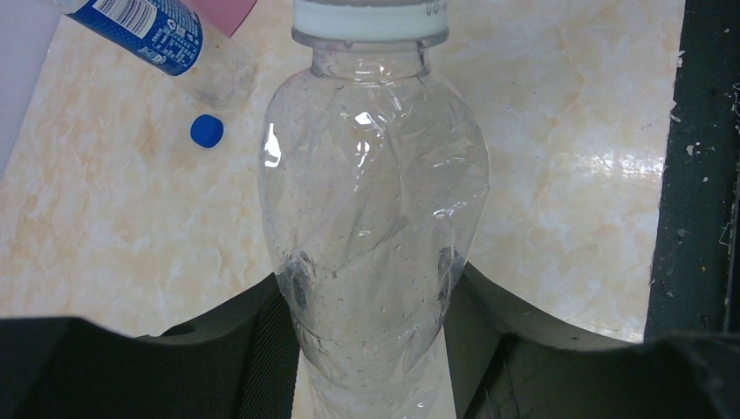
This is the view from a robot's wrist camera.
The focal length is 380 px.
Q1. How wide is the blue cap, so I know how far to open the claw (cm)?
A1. approx. 3.0 cm

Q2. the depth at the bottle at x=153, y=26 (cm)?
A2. approx. 25.8 cm

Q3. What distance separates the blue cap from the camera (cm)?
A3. approx. 35.0 cm

